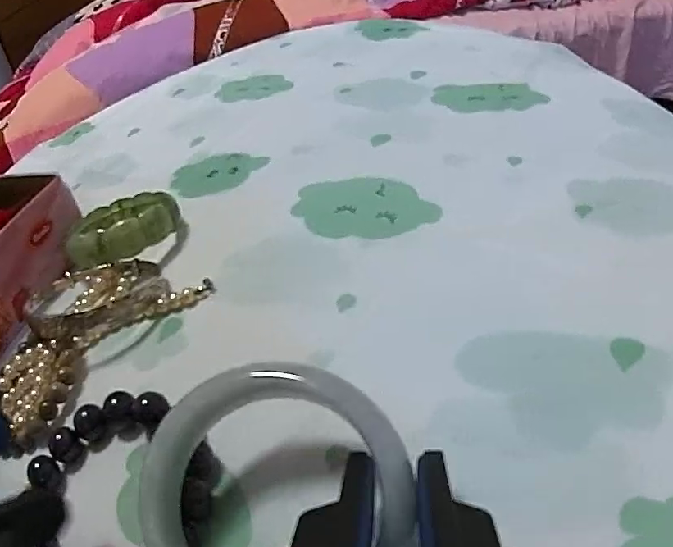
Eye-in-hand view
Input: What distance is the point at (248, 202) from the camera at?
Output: 25.6 cm
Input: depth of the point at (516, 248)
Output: 18.5 cm
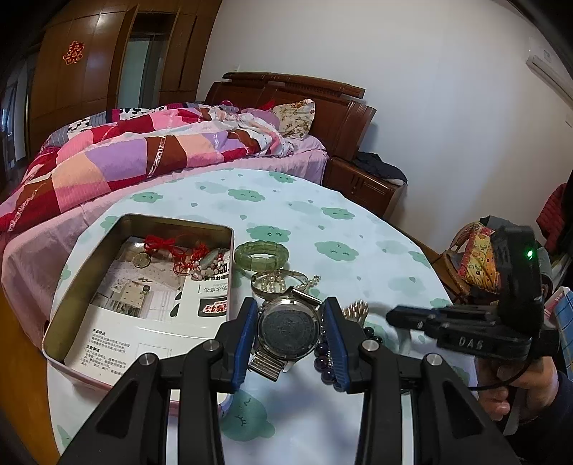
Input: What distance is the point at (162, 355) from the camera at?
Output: 14.8 cm
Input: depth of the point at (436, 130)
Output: 120.6 cm
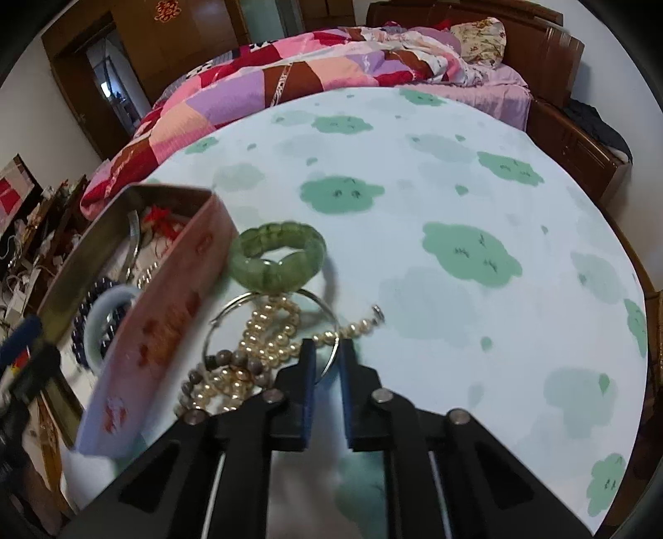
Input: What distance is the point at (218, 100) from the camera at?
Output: 56.6 cm
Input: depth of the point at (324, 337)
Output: 12.9 cm
